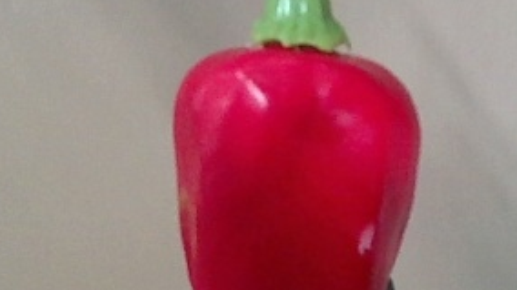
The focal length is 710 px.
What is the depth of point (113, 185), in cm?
33.6
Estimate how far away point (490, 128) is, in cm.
29.9
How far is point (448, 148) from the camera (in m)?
0.30
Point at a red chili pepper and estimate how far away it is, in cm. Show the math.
Position in the image: (293, 128)
Endpoints: (175, 149), (417, 149)
Apparent span = 417 − 175 = 242 px
True span ≈ 4.0 cm
Distance = focal length × true span ÷ apparent span = 710 × 4.0 ÷ 242 = 11.7 cm
